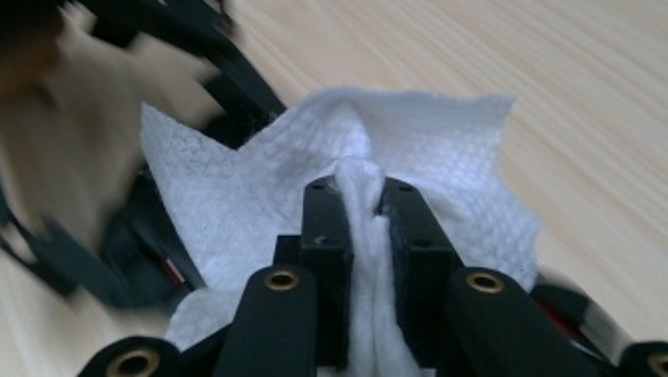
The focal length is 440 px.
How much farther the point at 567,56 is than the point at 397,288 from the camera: 13.9 cm.
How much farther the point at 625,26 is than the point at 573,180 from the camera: 6.1 cm.
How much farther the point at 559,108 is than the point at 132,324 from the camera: 6.4 cm.
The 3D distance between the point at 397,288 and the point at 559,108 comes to 15.8 cm.
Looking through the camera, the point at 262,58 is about 21.1 cm away.
